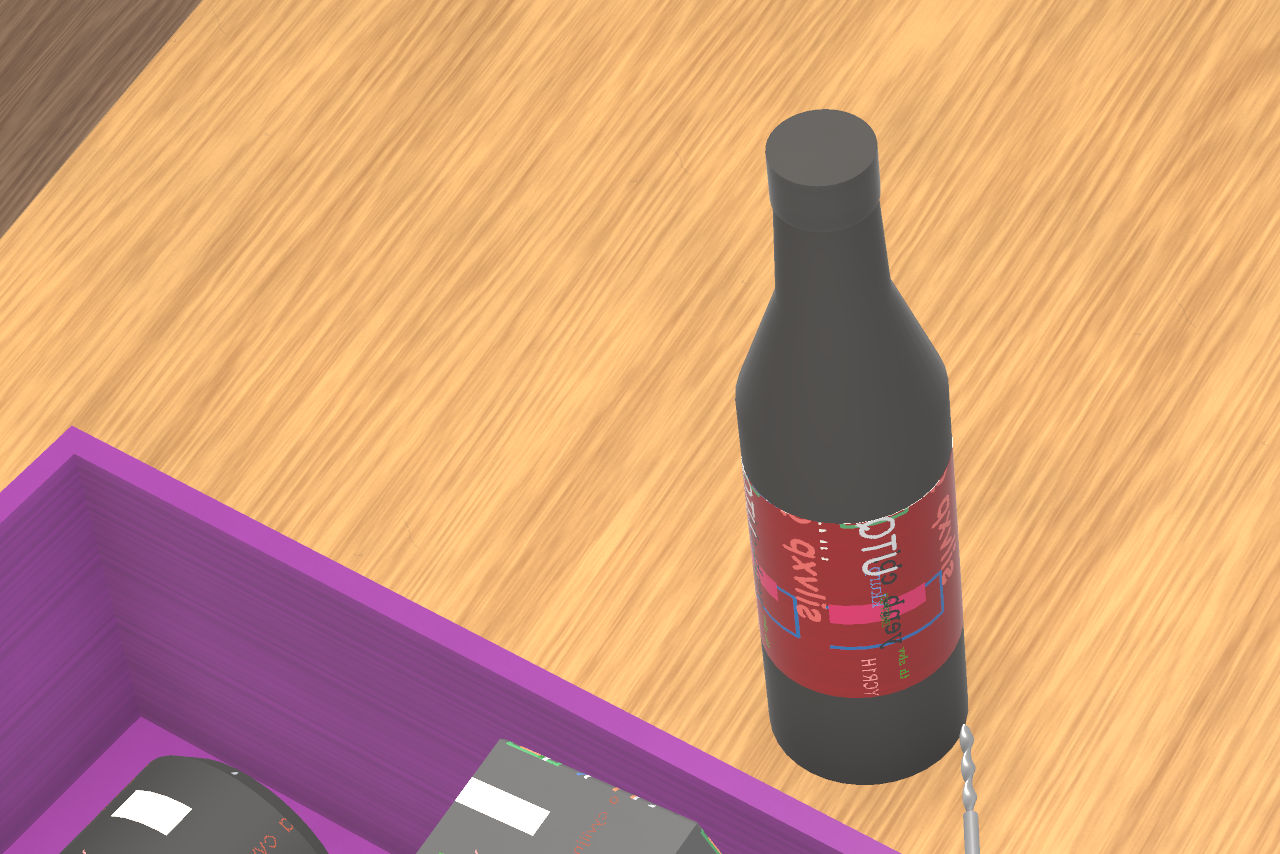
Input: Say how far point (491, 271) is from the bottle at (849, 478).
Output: 29 cm.
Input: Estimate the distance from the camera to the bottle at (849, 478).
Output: 134 cm.
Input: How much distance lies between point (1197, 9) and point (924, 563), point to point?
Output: 35 cm.
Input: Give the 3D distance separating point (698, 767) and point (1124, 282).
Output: 34 cm.
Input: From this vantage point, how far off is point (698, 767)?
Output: 129 cm.
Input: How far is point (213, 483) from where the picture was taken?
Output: 154 cm.
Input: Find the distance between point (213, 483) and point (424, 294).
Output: 10 cm.
